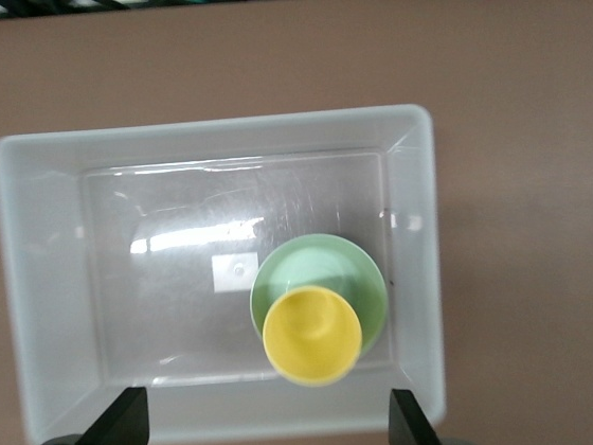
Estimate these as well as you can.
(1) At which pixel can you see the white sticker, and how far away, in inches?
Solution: (234,273), 16 in
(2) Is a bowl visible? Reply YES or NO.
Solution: YES
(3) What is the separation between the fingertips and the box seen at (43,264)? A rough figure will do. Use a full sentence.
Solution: The box seen at (43,264) lies roughly 11 in from the fingertips.
